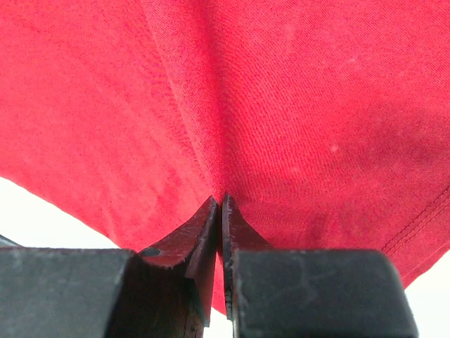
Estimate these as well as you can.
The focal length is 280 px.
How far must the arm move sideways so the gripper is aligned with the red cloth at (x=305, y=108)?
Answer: Just about 4.5 centimeters right.
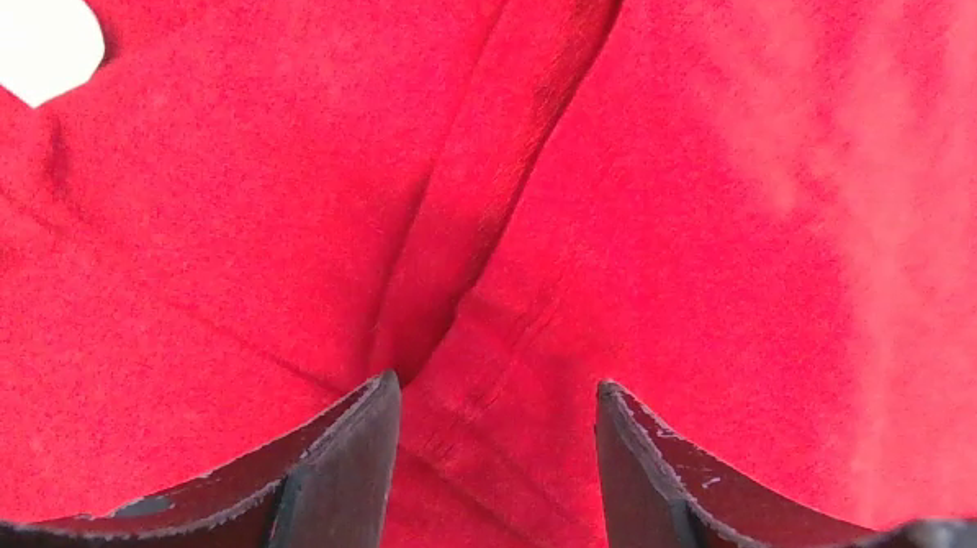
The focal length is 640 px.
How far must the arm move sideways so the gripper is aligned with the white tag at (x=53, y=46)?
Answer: Just about 9.8 centimeters left.
